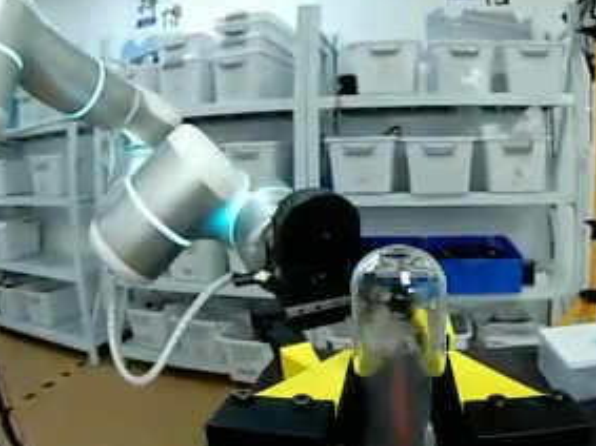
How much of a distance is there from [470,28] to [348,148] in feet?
3.498

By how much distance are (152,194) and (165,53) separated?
1879 millimetres

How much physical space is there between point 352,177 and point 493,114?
0.834 metres

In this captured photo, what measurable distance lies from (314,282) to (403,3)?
229.3 cm

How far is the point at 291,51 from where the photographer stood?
214.9 cm

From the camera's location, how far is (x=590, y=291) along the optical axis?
146.7cm

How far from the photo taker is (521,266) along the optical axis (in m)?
1.615

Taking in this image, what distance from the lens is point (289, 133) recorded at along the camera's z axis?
236.0cm

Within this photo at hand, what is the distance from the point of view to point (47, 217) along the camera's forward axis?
2.990 m

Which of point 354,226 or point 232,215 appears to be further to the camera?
point 232,215

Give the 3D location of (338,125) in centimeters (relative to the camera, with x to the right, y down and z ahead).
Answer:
(19.9, -50.5, 225.5)

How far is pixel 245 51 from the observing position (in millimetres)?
1909

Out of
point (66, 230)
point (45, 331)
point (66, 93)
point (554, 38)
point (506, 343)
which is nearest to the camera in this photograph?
point (66, 93)

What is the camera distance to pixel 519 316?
212.3 centimetres

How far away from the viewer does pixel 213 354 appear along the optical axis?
2.140 meters

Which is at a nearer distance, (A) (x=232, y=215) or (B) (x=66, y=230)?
(A) (x=232, y=215)

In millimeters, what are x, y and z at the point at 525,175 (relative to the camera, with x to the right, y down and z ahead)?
(906, -188, 1610)

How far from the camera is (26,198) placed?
2427 mm

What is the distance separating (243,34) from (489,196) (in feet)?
4.306

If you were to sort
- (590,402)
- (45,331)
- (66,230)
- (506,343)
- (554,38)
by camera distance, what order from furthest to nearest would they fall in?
1. (66,230)
2. (45,331)
3. (554,38)
4. (506,343)
5. (590,402)

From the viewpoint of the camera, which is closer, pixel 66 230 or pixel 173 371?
pixel 173 371

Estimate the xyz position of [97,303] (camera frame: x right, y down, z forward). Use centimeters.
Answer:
(-126.1, 50.1, 253.4)

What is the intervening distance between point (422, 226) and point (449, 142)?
30.53 inches
